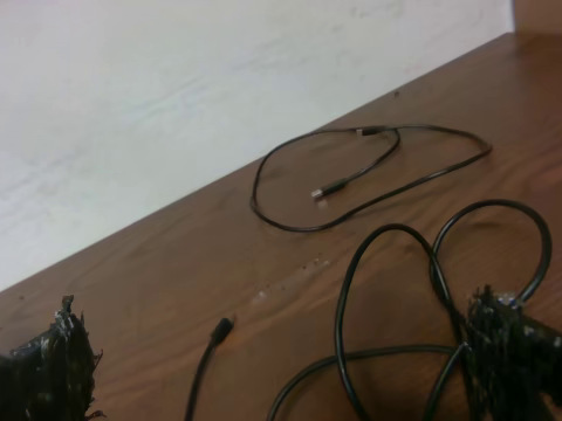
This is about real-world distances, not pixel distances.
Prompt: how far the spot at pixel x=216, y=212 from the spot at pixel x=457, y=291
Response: Around 13.2 in.

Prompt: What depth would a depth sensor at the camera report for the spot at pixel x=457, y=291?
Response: Around 11.1 in.

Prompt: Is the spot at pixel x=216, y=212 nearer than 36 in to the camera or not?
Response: Yes.

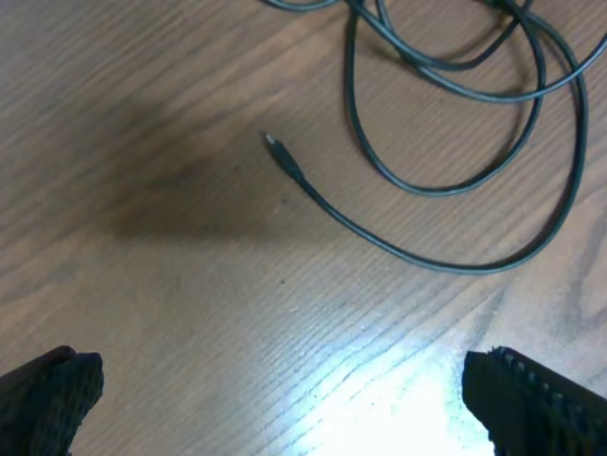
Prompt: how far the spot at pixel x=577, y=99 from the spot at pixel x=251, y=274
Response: Around 9.3 in.

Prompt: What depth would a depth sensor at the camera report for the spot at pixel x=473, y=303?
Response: Around 9.9 in.

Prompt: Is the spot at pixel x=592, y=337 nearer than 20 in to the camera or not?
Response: Yes.

